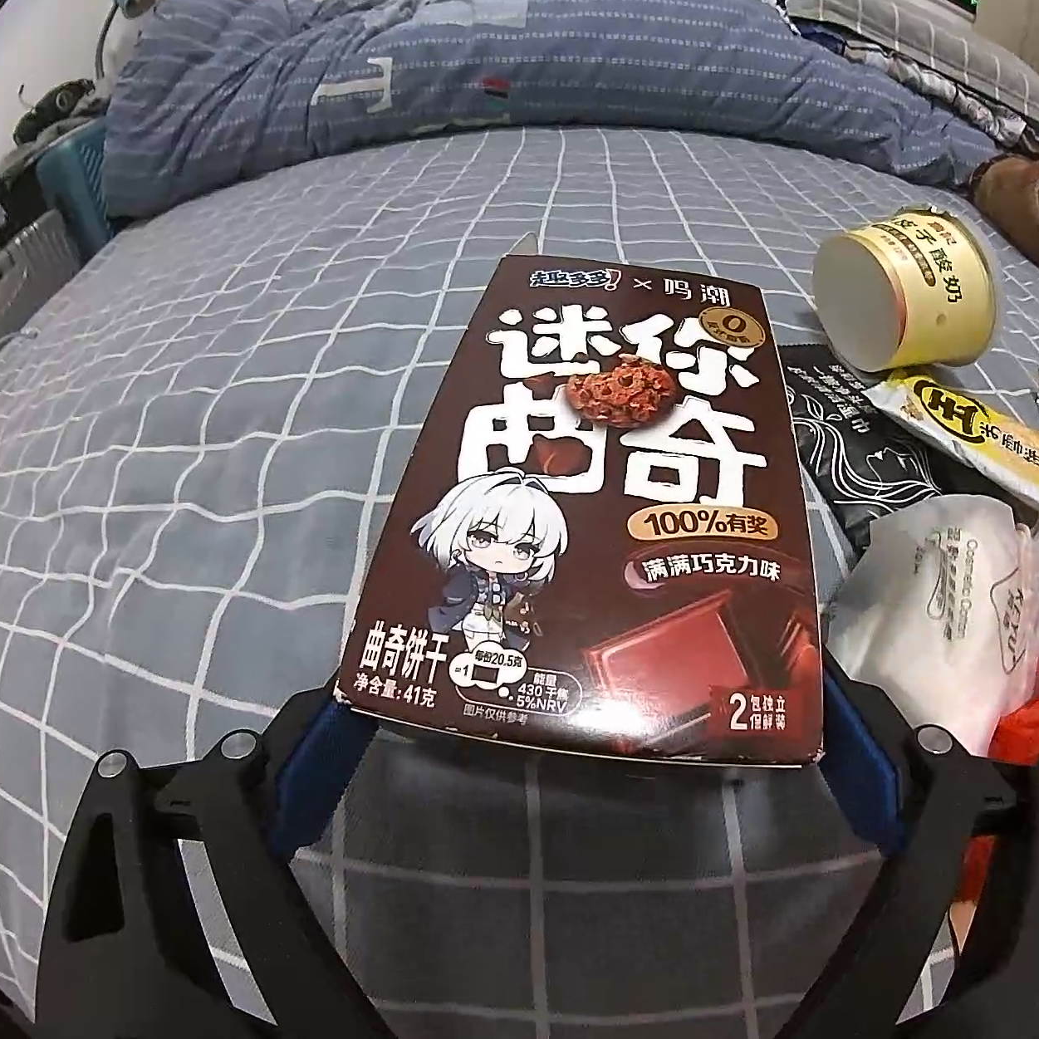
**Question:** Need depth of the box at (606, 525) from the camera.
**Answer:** 10.1 cm

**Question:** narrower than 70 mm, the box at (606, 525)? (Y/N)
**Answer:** N

